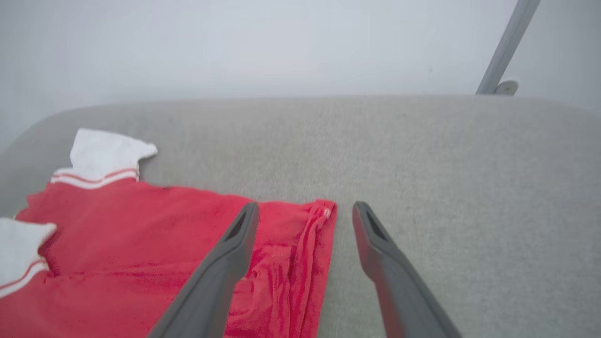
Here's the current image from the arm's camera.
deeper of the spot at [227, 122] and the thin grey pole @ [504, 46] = thin grey pole @ [504, 46]
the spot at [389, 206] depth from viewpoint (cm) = 23.2
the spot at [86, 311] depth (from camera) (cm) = 20.2
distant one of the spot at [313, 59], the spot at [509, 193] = spot at [313, 59]
